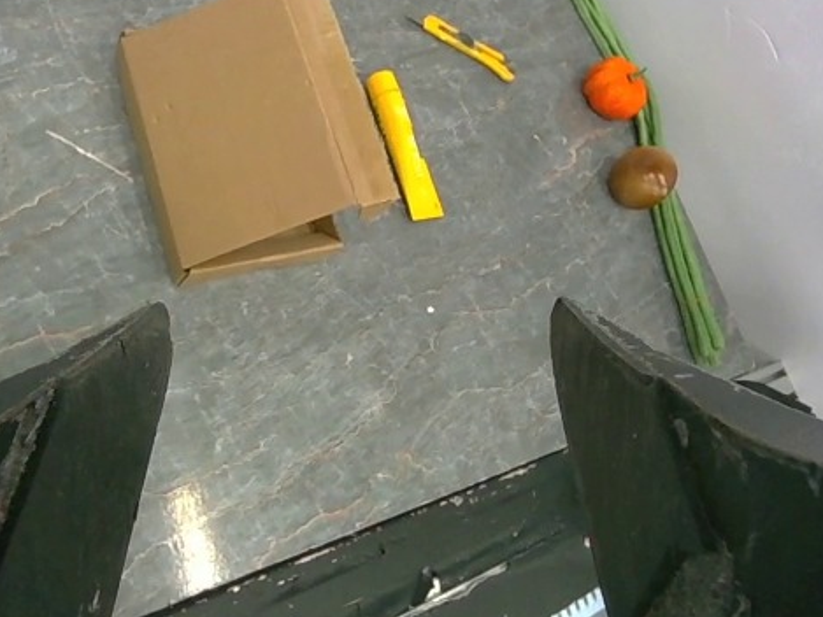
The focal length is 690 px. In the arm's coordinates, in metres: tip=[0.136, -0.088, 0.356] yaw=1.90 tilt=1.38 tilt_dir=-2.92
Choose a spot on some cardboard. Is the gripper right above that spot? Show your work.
Cardboard: at (255, 128)
Spot straight below the gripper: (83, 492)
Error right in the picture ≈ 0.061 m
Error up in the picture ≈ 0.238 m
Picture right, in the arm's axes = (cos(yaw), sin(yaw)) = (cos(1.90), sin(1.90)) = (-0.323, 0.946)
Picture up, in the arm's axes = (-sin(yaw), cos(yaw)) = (-0.946, -0.323)
Move = error right × picture right + error up × picture up = 0.061 × (-0.323, 0.946) + 0.238 × (-0.946, -0.323) = (-0.245, -0.019) m
New position = tip + move = (0.136, -0.088) + (-0.245, -0.019) = (-0.109, -0.107) m
Length of the move = √((-0.245)² + (-0.019)²) = 0.246 m
Lined up (within 0.02 m)? 0.246 ≥ 0.02, so no
